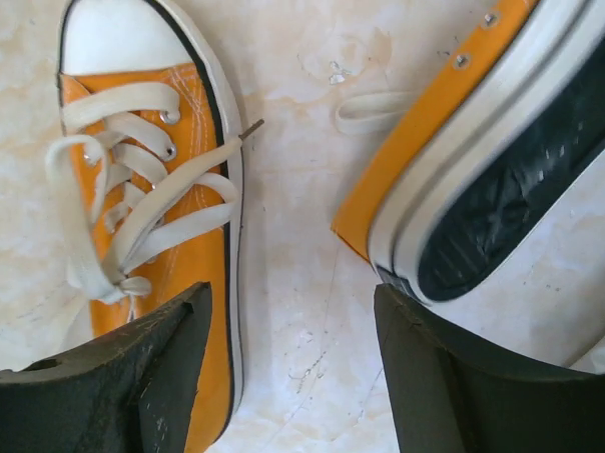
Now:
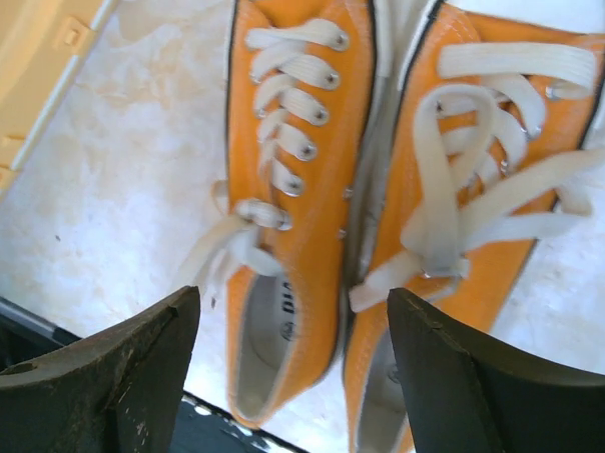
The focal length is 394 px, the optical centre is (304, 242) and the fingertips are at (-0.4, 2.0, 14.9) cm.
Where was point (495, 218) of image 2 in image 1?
[140, 236]
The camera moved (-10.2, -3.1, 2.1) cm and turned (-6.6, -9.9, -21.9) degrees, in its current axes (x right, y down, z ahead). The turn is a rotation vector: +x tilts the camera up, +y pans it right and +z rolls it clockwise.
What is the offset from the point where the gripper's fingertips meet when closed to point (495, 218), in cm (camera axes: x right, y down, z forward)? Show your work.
Same point in image 1: (140, 236)
Lens distortion: small
Corrected for the turn = (140, 236) rotated by (6.6, 9.9, 21.9) degrees = (233, 147)
Parallax in x = 233 - 495 = -262 px
Pixels from centre = 233 - 304 = -71 px
Depth = (focal length * move right - pixels from centre * move ahead) / parallax = (394 * (-10.2) - (-71) * 2.1) / (-262) = (-4018.8 - (-149.1)) / (-262) = -3869.7 / (-262) = 14.8 cm
Right of the camera = (x - centre x) * depth / focal length = (495 - 304) * 14.8 / 394 = 7.2 cm
Down from the camera = (y - centre y) * depth / focal length = (218 - 242) * 14.8 / 394 = -0.9 cm
From the fingertips = (right, down, depth) - fingertips = (7.2, -0.9, 14.8) - (-0.4, 2.0, 14.9) = (7.6, -2.9, -0.1) cm
Between the fingers? no
